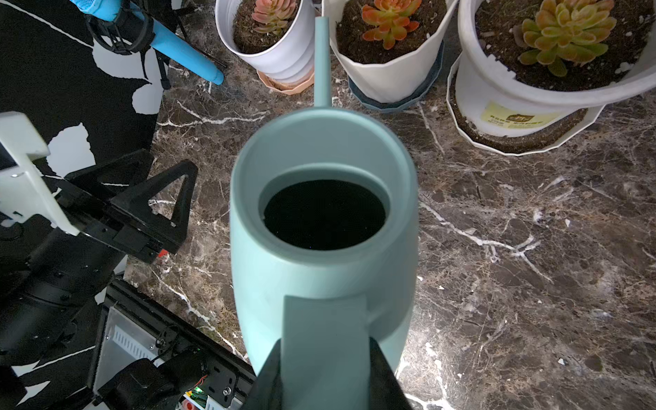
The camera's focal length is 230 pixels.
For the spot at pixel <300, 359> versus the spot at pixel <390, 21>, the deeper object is the spot at pixel <390, 21>.
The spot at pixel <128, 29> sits 31 centimeters from the camera.
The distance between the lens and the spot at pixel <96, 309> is 56 centimeters.
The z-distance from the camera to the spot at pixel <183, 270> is 49 centimeters.
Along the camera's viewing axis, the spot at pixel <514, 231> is 31 centimeters out.
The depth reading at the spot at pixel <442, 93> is 34 centimeters.
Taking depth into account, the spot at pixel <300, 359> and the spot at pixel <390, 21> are 32 centimeters apart.
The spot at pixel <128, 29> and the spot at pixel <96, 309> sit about 60 centimeters from each other.
